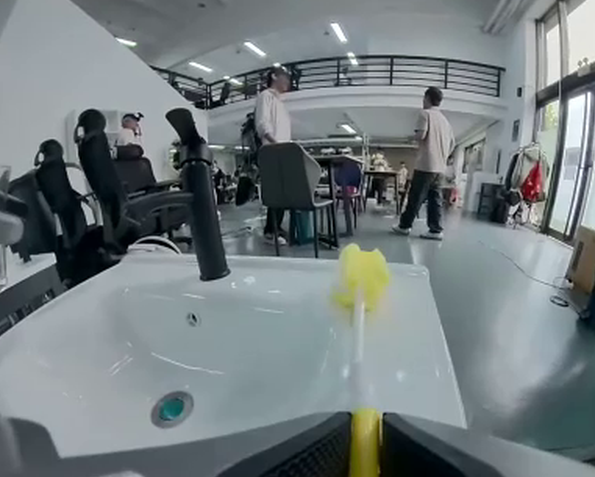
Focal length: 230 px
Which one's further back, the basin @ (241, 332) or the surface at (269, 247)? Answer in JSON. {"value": "surface at (269, 247)"}
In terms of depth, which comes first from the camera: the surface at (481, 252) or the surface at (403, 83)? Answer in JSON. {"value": "surface at (481, 252)"}
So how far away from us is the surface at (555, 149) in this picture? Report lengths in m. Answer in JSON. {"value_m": 2.31}
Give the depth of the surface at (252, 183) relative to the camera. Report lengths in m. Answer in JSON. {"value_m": 2.31}
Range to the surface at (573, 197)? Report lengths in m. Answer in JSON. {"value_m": 1.86}
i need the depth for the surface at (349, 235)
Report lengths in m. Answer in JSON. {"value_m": 2.43}
